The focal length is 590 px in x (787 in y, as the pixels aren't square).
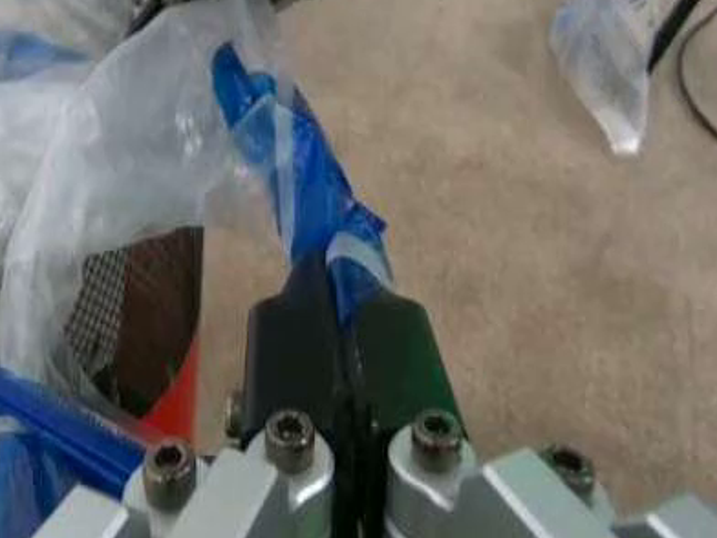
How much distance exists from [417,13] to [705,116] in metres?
0.44

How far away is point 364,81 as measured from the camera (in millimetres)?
897

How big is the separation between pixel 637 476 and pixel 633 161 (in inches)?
13.31

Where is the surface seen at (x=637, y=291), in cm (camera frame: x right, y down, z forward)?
(26.4, 1.7, 61.2)

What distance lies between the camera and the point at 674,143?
753 mm

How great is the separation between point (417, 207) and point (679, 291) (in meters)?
0.27

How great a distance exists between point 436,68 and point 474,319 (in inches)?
15.61

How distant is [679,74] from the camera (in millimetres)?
842

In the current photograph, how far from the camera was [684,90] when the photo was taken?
816mm

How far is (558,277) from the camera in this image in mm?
627

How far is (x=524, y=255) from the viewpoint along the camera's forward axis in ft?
2.13

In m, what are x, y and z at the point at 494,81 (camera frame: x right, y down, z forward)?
(0.186, -0.196, 0.867)

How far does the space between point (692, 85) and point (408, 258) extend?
1.436 feet

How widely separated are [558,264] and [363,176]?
0.24m

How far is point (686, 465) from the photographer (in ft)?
1.63

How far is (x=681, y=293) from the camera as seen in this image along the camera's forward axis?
2.000ft

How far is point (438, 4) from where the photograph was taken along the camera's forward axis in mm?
1030

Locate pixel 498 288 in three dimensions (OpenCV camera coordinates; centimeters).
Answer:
(13.8, 1.5, 62.3)
